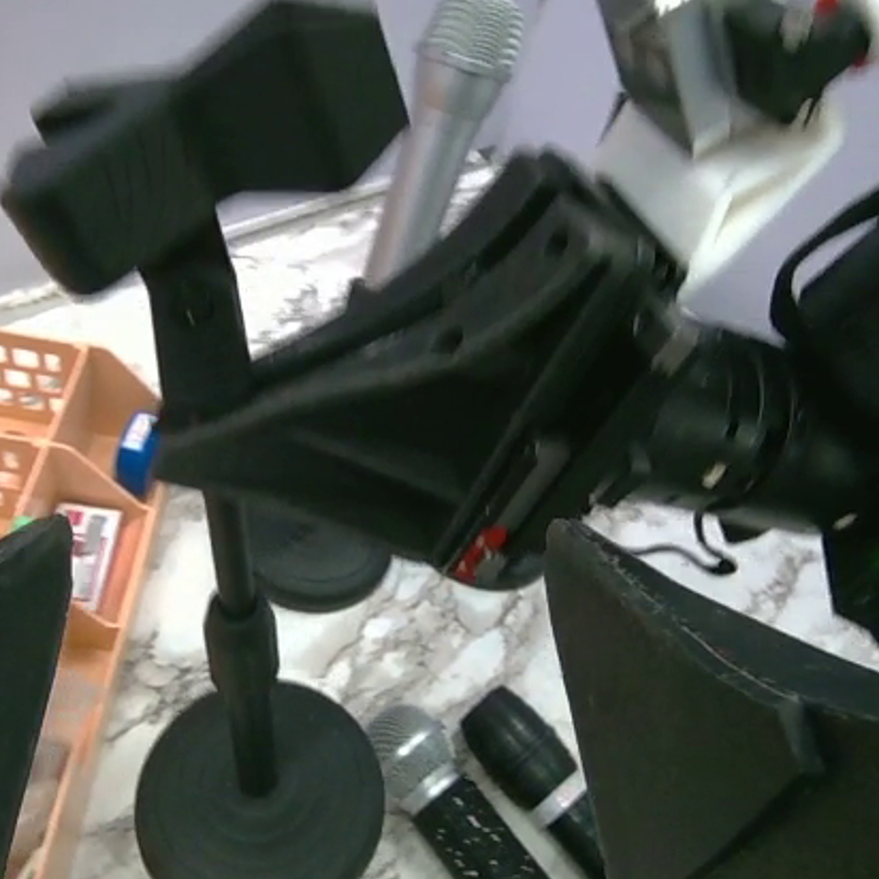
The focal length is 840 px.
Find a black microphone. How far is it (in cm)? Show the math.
Position in the image: (489, 860)
Opposite edges: (438, 856), (496, 813)
Apparent span = sqrt((496 - 438)^2 + (856 - 813)^2) = 72 px
True span: about 3.7 cm
Distance = focal length * true span / apparent span = 840 * 3.7 / 72 = 43.2 cm
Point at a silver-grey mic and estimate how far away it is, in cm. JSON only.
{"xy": [470, 48], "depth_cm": 38.9}
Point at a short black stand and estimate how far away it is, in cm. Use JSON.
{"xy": [261, 784], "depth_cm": 35.6}
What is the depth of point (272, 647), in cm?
29.2
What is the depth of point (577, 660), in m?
0.129
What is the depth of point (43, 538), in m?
0.134
